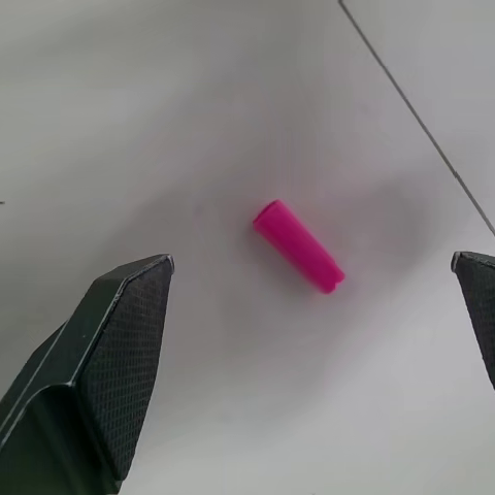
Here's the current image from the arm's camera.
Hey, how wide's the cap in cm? 1.2 cm
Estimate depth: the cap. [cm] 13.1 cm
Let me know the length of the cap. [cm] 3.5 cm
